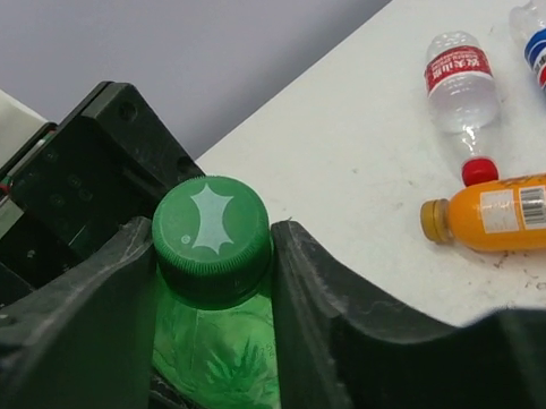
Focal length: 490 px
The green cap at pixel [210, 220] vs the orange bottle at pixel [506, 214]: smaller in real life is the green cap.
Horizontal move in the image needed to bring the green bottle at pixel [213, 354] to the orange bottle at pixel [506, 214]: right.
Pushing the red-capped bottle at pixel [460, 84] to the green cap at pixel [210, 220] moves it, in depth from the camera, closer
Relative to the green bottle at pixel [213, 354], the red-capped bottle at pixel [460, 84] is, in the camera's directions, 0.261 m to the right, 0.149 m up and 0.386 m forward.
